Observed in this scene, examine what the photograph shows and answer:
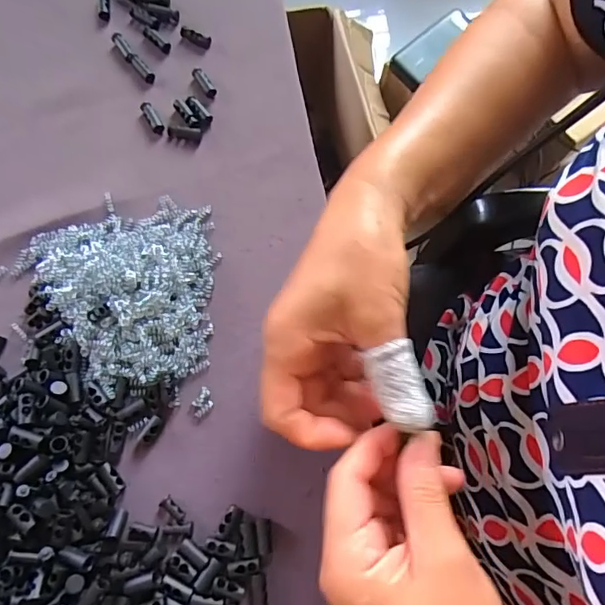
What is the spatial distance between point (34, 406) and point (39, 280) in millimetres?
87

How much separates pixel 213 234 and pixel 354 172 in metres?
0.122

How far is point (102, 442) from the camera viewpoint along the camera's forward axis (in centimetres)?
29.9

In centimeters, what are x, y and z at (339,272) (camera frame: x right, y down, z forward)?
(1.8, -1.4, 24.1)

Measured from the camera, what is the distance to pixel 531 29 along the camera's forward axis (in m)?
0.292

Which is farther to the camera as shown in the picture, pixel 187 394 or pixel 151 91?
pixel 151 91

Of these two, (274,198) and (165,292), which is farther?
(274,198)

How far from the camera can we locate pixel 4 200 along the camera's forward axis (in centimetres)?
35.7

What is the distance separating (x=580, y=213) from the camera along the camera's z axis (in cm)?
22.9

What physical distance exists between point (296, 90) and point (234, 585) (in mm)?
335

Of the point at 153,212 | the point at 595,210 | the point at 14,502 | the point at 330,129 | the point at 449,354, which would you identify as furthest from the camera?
the point at 330,129

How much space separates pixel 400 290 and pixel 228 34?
0.282 metres

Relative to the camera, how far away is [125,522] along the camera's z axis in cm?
28.6

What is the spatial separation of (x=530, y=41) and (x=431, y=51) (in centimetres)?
59.7

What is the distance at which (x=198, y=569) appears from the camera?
11.04 inches

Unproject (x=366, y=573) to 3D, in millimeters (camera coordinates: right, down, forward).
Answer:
(27, 114, 212)

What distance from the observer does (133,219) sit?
0.346 m

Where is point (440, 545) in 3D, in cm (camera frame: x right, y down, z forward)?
(5.9, 10.4, 21.6)

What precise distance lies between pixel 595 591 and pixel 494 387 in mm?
116

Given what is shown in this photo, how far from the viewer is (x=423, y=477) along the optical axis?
0.236 m

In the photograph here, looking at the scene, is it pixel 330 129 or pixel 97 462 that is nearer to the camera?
pixel 97 462

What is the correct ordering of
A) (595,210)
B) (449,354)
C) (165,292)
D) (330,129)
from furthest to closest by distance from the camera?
1. (330,129)
2. (449,354)
3. (165,292)
4. (595,210)

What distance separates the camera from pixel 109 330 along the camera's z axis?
311mm
